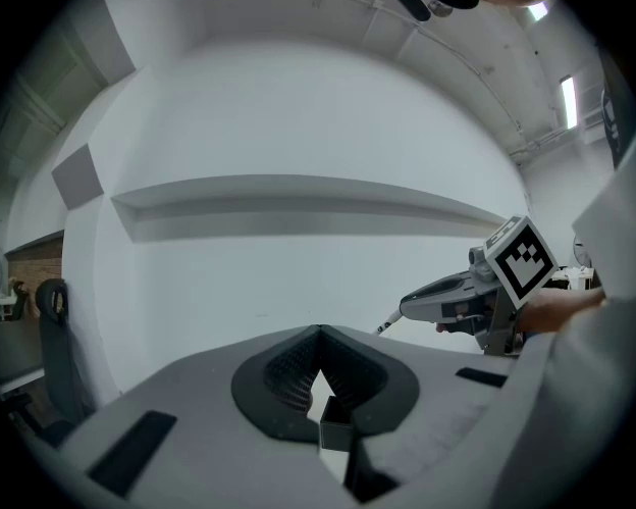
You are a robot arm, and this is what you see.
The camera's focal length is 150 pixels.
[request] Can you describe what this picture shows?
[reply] A fisheye view over a grey gripper with black fingers faces a large white wall with a recessed ledge, while a hand on the right holds another grey device with a black-and-white square marker on it.
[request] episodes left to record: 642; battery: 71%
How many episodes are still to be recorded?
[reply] 642 episodes
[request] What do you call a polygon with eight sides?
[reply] An octagon
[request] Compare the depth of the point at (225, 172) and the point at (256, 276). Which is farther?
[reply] The point at (256, 276)
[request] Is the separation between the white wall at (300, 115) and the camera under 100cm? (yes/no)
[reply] Yes
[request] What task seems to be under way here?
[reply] Someone seems to be using a hand-held gripper to hold a thin, pen-like object near a white wall.
